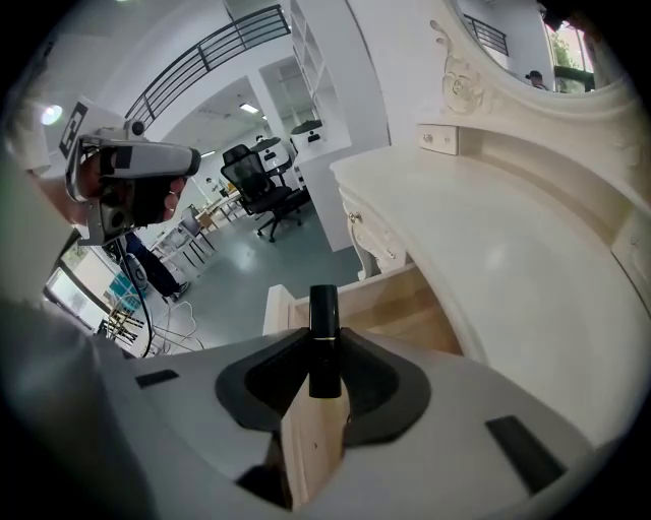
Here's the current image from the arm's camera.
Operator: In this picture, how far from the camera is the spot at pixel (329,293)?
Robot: around 4.7 inches
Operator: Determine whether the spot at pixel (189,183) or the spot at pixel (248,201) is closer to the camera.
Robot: the spot at pixel (248,201)
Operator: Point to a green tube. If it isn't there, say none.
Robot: none
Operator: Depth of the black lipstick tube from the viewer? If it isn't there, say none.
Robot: around 4.3 inches
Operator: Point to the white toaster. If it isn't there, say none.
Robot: none
